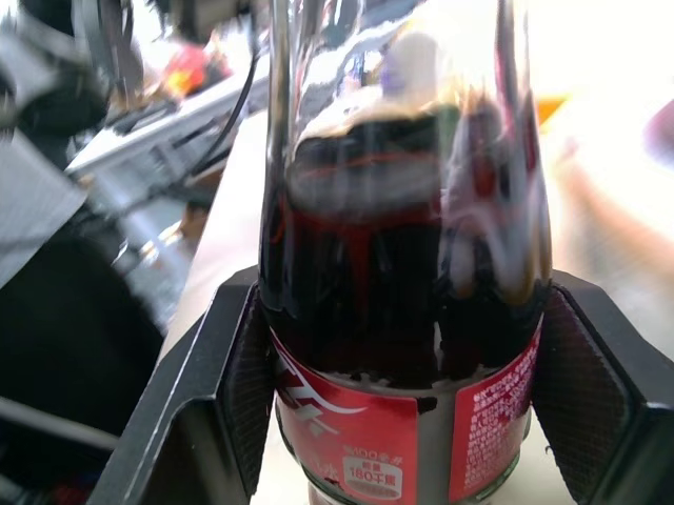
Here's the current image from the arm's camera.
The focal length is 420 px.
Question: Let me know the depth of point x=625, y=358.
Answer: approx. 5.9 centimetres

Question: depth check: point x=205, y=258 vs point x=470, y=396, which is farther
Answer: point x=205, y=258

Question: In this picture, how far from the camera is point x=342, y=489?
Answer: approx. 7.3 centimetres

Question: How far is point x=292, y=316 from where the picture was taken?
Answer: approx. 6.4 centimetres

Question: So is point x=347, y=377 further from the camera than 4 centimetres, would you say? (Y/N)
Answer: Y

Question: What's the camera's distance to point x=546, y=392?
Answer: approx. 7.4 centimetres

